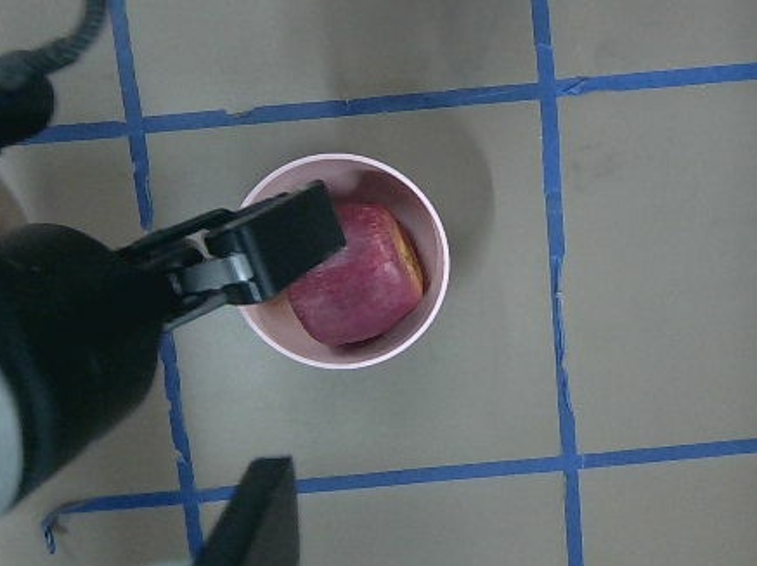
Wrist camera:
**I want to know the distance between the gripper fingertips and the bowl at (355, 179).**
31.4 centimetres

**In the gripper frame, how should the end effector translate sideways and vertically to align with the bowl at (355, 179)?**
left 8.3 centimetres, up 2.9 centimetres

